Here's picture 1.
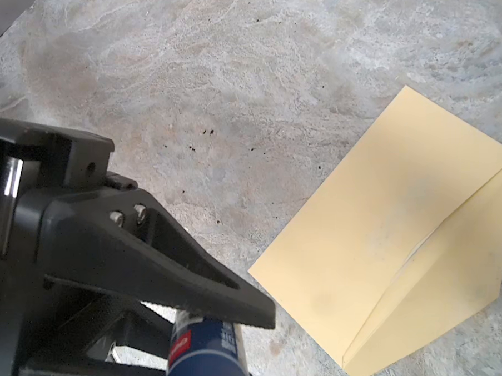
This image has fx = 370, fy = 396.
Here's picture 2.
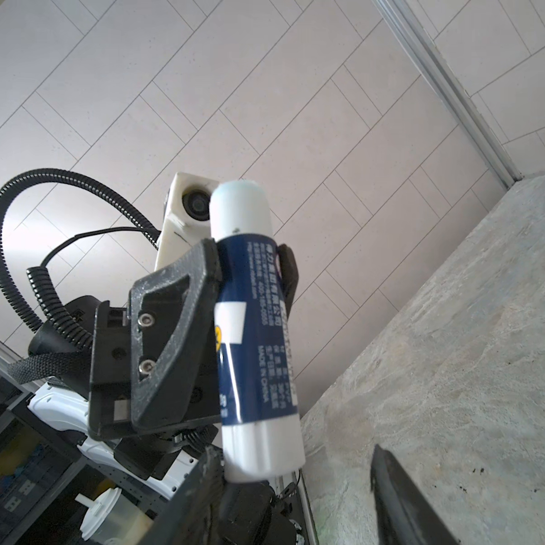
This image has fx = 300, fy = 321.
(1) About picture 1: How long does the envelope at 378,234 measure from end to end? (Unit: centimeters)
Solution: Around 21.9 cm, longest side.
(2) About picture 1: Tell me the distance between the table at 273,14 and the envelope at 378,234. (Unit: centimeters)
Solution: It's about 25.0 cm.
